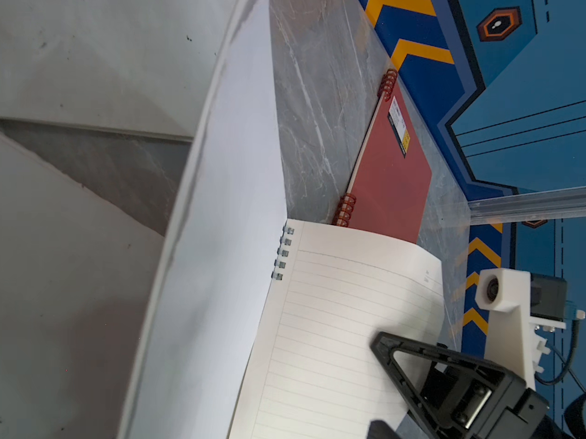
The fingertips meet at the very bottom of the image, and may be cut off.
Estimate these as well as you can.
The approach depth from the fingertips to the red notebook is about 12.7 inches.
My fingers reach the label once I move 7.4 inches to the right, 2.5 inches up and 15.6 inches forward.
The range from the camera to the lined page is 9.7 inches.
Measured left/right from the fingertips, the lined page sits 3.1 inches to the right.
